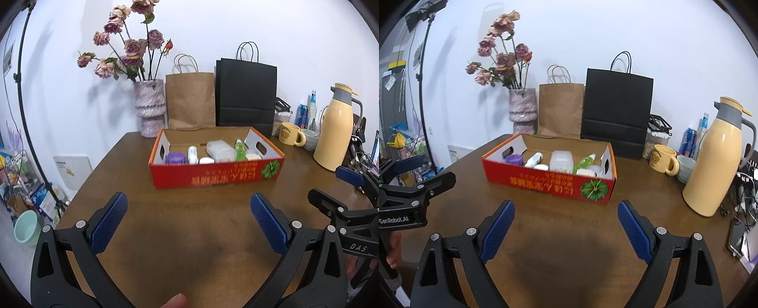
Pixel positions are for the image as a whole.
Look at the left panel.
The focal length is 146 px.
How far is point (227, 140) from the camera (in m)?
0.521
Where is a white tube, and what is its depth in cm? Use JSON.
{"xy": [192, 154], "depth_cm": 41.4}
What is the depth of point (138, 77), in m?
0.489
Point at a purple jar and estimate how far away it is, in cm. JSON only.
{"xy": [175, 158], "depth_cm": 37.8}
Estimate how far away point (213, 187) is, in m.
0.328
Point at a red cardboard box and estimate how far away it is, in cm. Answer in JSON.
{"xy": [213, 176], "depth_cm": 31.4}
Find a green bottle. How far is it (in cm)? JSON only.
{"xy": [240, 150], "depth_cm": 42.3}
